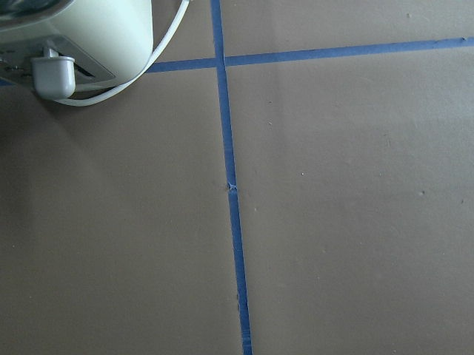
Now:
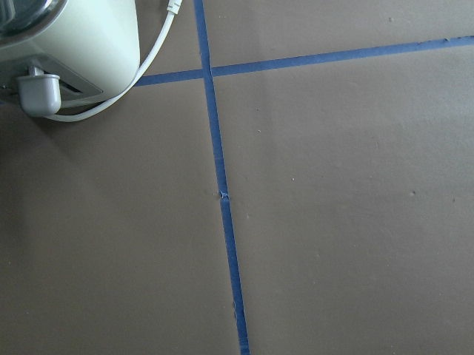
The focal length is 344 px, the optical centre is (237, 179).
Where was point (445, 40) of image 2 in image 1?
[462, 39]
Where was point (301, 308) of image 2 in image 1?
[304, 303]
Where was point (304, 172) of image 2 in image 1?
[314, 167]
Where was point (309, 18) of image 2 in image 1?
[326, 10]
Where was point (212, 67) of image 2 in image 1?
[226, 57]
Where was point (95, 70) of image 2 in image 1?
[110, 54]
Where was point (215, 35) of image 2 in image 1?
[229, 23]
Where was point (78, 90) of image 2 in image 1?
[91, 74]
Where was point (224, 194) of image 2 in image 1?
[232, 186]
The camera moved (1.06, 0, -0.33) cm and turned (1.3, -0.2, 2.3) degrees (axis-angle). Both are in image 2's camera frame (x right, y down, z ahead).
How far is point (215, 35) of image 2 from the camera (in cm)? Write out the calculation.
Match in image 1: (229, 23)
Lens distortion: small
Corrected for the turn = (229, 23) rotated by (-1.3, 0.2, -2.3) degrees = (224, 33)
Parallax in x = 224 - 215 = 9 px, too small to triangulate
Estimated depth: about 37.3 cm
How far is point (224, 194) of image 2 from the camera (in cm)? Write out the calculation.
Match in image 1: (232, 186)
Lens distortion: small
Corrected for the turn = (232, 186) rotated by (-1.3, 0.2, -2.3) degrees = (234, 194)
Parallax in x = 234 - 224 = 10 px
Pixels from centre = 234 - 237 = -3 px
Depth = (focal length * move right - pixels from centre * move ahead) / parallax = (344 * 1.06 - (-3) * (-0.33)) / 10 = (364.64 - 0.99) / 10 = 363.65 / 10 = 36.4 cm
